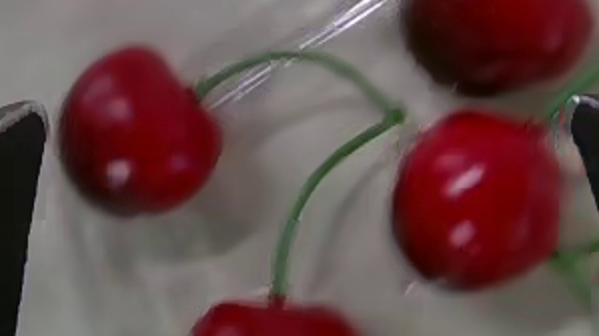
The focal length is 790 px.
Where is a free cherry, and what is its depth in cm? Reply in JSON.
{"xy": [475, 205], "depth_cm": 12.2}
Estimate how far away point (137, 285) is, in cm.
15.5
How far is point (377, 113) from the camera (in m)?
0.147
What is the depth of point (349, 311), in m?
0.141
